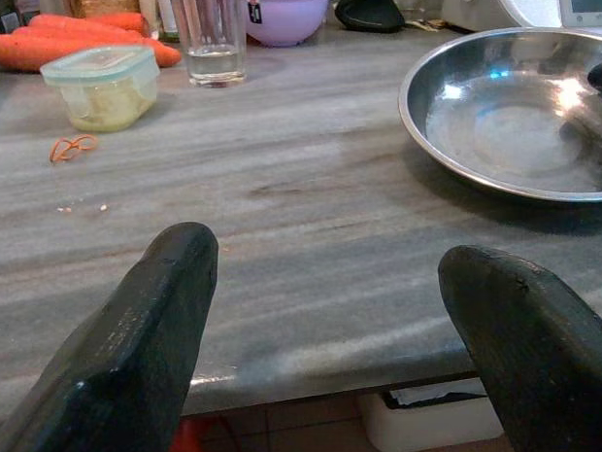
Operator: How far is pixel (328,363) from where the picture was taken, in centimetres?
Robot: 13.4 centimetres
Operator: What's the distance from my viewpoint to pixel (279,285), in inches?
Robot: 6.4 inches
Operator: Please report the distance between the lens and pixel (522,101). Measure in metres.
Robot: 0.262 metres
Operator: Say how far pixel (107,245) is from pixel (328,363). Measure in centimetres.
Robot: 12.0 centimetres
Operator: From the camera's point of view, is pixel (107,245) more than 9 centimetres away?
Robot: Yes
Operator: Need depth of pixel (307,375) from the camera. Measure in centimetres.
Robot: 13.4 centimetres
